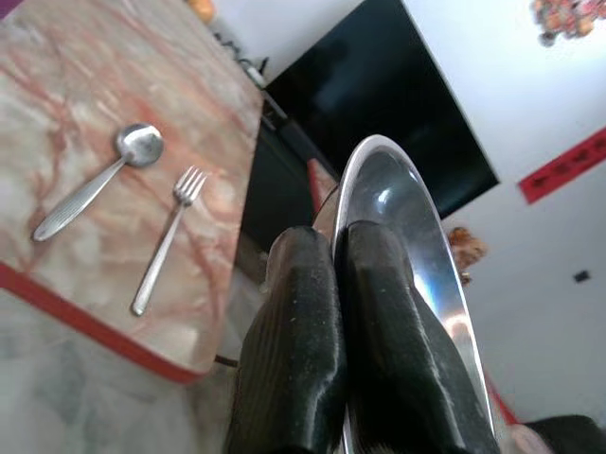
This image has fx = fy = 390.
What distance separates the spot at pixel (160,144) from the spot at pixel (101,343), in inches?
~7.5 inches
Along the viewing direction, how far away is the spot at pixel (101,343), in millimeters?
~225 millimeters
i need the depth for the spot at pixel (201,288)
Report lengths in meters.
~0.306 meters
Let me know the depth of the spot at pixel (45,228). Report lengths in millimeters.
~217 millimeters
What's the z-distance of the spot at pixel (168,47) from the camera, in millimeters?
~589 millimeters
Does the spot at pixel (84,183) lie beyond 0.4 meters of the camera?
nope
